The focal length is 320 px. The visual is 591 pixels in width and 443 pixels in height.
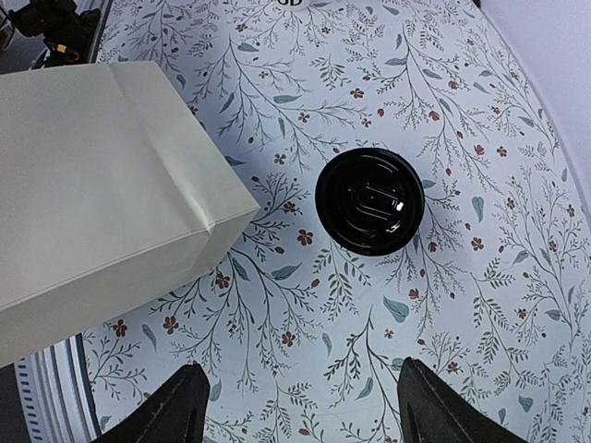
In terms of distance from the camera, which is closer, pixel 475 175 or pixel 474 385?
pixel 474 385

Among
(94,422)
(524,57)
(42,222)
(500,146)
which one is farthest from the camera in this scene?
(524,57)

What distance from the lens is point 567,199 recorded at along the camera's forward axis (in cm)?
34.0

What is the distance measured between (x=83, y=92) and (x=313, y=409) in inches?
14.39

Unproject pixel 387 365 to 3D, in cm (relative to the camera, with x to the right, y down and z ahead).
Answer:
(9.2, 14.8, 28.9)

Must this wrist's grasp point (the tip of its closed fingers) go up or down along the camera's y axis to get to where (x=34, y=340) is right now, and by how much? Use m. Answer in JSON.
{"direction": "down", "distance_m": 0.030}

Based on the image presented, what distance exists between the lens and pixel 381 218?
254 millimetres

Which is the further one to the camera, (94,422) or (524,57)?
(524,57)

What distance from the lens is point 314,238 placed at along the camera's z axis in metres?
0.323

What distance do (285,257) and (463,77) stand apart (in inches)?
14.33

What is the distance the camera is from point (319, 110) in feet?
1.199

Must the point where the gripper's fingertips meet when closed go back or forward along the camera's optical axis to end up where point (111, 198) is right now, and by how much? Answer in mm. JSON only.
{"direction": "forward", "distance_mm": 85}

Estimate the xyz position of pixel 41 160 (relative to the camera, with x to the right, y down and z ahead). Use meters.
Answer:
(-0.174, -0.040, 0.163)

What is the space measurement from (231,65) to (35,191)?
12.24 inches

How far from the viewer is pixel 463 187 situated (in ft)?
1.120

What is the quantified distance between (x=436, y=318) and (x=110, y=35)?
643mm

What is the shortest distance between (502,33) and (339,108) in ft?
1.331

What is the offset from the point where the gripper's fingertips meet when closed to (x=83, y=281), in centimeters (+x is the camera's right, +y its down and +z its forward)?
(-12.3, -1.7, 5.6)

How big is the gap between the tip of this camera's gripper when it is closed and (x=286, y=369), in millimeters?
217

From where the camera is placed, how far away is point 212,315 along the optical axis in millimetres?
301

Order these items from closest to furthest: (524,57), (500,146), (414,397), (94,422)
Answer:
(414,397)
(94,422)
(500,146)
(524,57)

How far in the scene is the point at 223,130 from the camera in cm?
35.7

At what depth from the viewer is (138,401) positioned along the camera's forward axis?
0.272 meters

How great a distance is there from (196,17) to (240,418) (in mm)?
555

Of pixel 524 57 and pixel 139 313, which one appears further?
pixel 524 57

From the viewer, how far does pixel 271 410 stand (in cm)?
27.5

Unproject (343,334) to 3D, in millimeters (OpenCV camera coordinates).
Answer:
(46, 115, 298)
